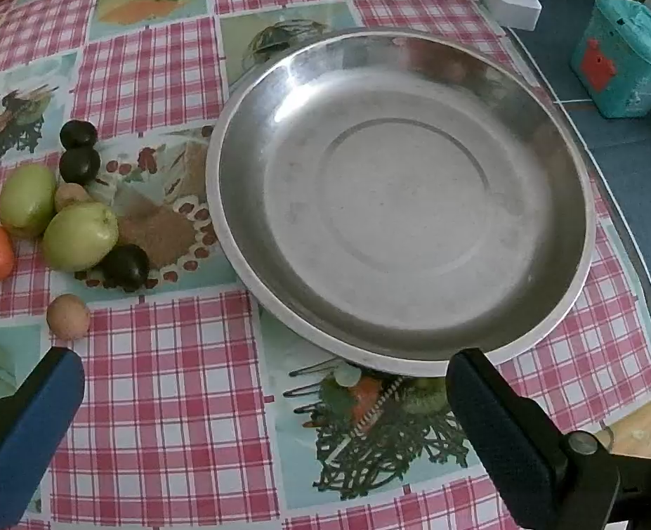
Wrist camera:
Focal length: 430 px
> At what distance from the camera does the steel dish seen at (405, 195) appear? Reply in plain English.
From the lens, the steel dish seen at (405, 195) is about 26.5 centimeters away.
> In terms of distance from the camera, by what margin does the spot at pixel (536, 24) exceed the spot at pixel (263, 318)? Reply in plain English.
The range offset of the spot at pixel (536, 24) beyond the spot at pixel (263, 318) is 11.8 centimeters.
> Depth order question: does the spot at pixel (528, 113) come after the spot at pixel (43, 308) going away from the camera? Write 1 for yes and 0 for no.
1
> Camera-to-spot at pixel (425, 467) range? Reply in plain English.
The distance from the camera to the spot at pixel (425, 467) is 19.9 centimeters.
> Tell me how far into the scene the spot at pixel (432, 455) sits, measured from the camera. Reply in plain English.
The range from the camera to the spot at pixel (432, 455) is 20.2 centimeters.
